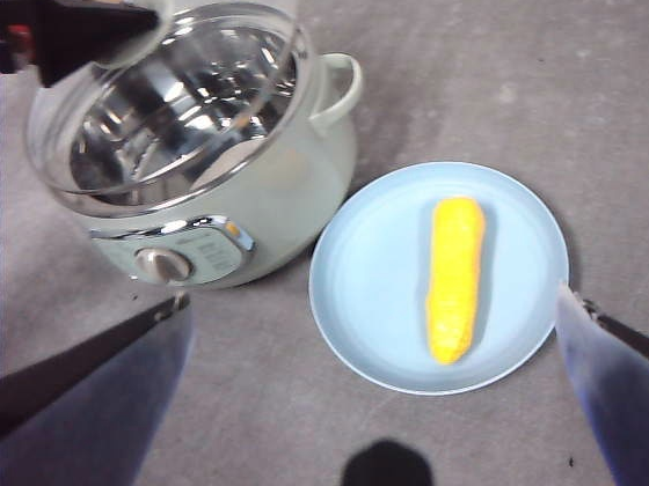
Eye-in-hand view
left or right from the gripper to the plate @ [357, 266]: left
distance from fingertips to the steamer: 266 mm
sideways alignment to the lid: left 194 mm
the corn along-axis offset from the gripper tips: 219 mm
the lid forward distance from tips along the tool axis: 396 mm
the corn sideways correction: right 55 mm
